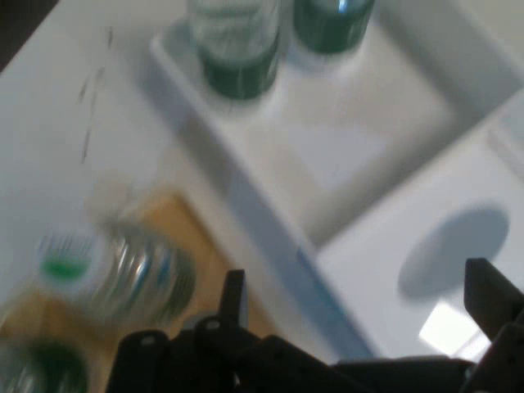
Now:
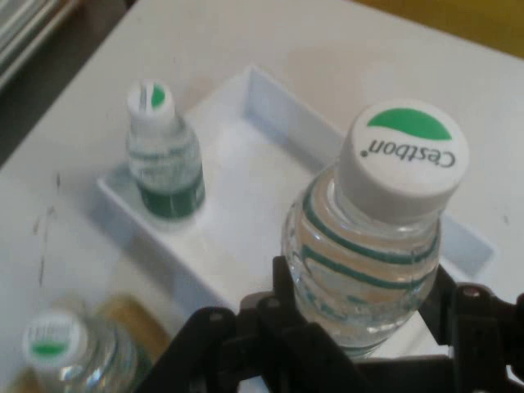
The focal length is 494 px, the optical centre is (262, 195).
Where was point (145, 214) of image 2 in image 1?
[202, 95]
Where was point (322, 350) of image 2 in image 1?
on the gripper
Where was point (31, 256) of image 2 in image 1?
[75, 127]
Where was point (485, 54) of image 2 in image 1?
out of view
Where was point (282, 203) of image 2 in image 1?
[366, 100]
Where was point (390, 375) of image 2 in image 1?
on the gripper
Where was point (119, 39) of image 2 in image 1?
out of view
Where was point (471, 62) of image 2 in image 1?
out of view
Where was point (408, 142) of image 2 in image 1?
out of view
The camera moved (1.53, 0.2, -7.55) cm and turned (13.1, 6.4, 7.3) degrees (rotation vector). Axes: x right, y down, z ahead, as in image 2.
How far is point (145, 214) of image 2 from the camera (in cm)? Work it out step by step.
Match in image 1: (202, 95)
Lens distortion: small
Without the rotation = (202, 95) rotated by (-13.1, -6.4, -7.3) degrees = (141, 220)
Disparity in y = 220 − 214 = 6 px, too small to triangulate
Estimated depth ≈ 47.8 cm
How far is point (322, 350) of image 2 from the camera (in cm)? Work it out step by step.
Match in image 1: it moves with the camera, so can't triangulate
Estimated depth ≈ 10.4 cm
